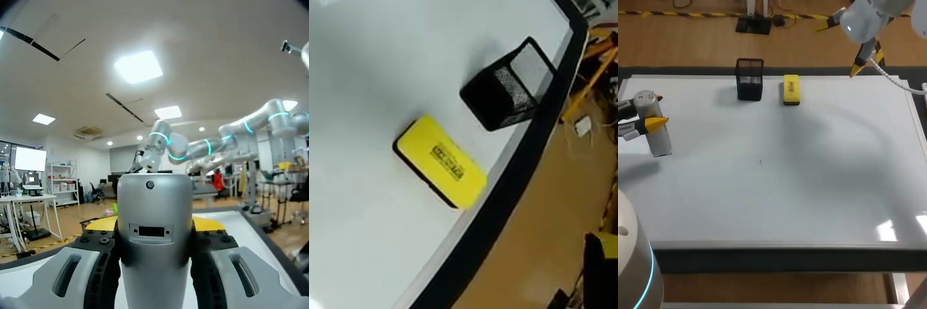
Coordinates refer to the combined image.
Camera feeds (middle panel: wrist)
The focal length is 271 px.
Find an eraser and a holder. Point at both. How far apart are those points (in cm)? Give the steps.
Eraser: at (441, 160), depth ≈ 28.8 cm
Holder: at (508, 85), depth ≈ 29.0 cm
Gap across the image ≈ 11.1 cm
Depth gap = 29.0 - 28.8 = 0.2 cm
Distance = √(gap across the image² + depth gap²) = √(11.1² + 0.2²) = 11.1 cm
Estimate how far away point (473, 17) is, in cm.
41.1
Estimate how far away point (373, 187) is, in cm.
27.1
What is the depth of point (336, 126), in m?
0.269
